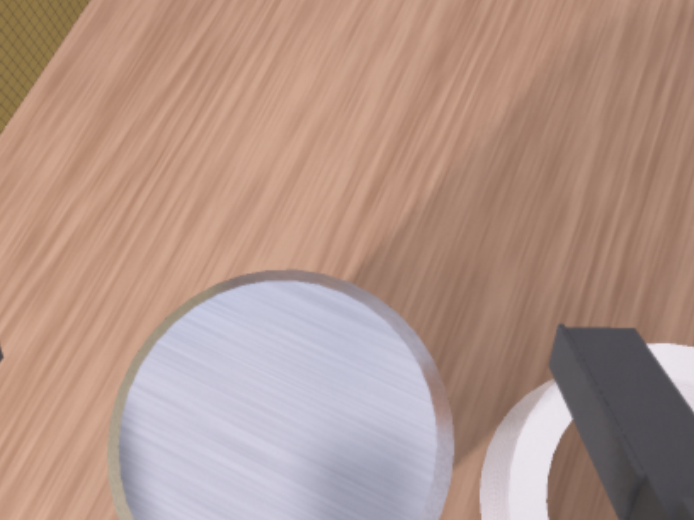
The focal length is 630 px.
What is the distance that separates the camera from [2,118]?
2.334ft

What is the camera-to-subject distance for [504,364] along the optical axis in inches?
9.57

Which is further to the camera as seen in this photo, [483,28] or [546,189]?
[483,28]

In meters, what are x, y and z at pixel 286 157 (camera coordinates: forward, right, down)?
(0.276, -0.026, -0.045)

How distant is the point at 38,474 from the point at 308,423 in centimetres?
15.7

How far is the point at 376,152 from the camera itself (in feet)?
0.903

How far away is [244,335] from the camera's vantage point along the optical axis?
0.448 ft

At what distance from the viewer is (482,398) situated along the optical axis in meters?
0.239

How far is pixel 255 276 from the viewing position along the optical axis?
0.144 m

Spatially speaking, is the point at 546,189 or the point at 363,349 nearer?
the point at 363,349

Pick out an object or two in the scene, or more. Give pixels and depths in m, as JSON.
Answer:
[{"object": "can", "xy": [281, 440], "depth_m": 0.129}]

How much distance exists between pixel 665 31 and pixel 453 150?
11.5cm

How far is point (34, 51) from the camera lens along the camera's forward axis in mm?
722

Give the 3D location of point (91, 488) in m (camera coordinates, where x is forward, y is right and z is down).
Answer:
(0.231, -0.095, 0.085)

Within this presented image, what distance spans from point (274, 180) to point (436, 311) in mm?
89

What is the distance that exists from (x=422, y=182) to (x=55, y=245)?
158mm

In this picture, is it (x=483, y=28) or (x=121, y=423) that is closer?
(x=121, y=423)

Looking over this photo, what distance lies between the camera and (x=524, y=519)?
0.591ft
